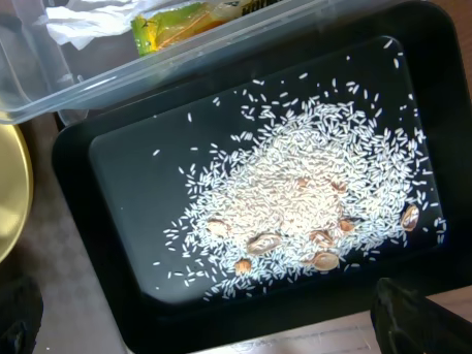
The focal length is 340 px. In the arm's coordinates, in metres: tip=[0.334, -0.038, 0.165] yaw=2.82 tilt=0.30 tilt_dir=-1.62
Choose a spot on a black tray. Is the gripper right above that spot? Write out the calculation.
Black tray: pixel (171, 325)
Where the gripper would land: (221, 197)
Gap right in the picture ≈ -0.040 m
Gap up in the picture ≈ -0.113 m
Picture right, in the arm's axes = (cos(yaw), sin(yaw)) = (cos(2.82), sin(2.82)) = (-0.949, 0.316)
Picture up, in the arm's axes = (-sin(yaw), cos(yaw)) = (-0.316, -0.949)
Move = gap right × picture right + gap up × picture up = -0.040 × (-0.949, 0.316) + (-0.113) × (-0.316, -0.949) = (0.074, 0.095) m
Goal = tip + move = (0.334, -0.038) + (0.074, 0.095) = (0.408, 0.057) m
Distance to move = √(0.074² + 0.095²) = 0.120 m
Lined up (within 0.02 m)? 0.120 ≥ 0.02, so no
